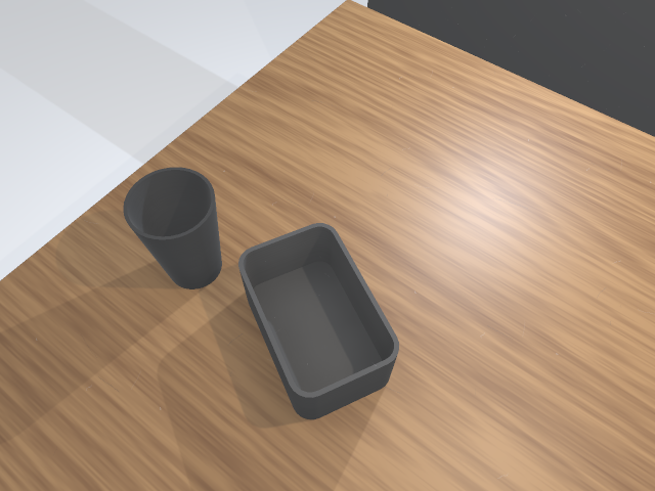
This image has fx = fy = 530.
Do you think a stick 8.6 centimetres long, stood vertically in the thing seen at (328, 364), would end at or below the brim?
no
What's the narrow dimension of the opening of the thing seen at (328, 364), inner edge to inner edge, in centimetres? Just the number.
8.4
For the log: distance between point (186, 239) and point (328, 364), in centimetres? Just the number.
16.4
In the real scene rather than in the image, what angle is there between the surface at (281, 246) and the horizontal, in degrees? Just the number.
89
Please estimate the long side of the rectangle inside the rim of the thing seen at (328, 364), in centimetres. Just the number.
13.5
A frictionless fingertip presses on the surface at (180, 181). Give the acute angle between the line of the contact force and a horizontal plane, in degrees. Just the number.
6
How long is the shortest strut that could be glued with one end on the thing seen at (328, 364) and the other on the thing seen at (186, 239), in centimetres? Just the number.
2.9
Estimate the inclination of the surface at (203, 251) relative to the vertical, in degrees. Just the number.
6
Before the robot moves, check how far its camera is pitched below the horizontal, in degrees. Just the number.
58
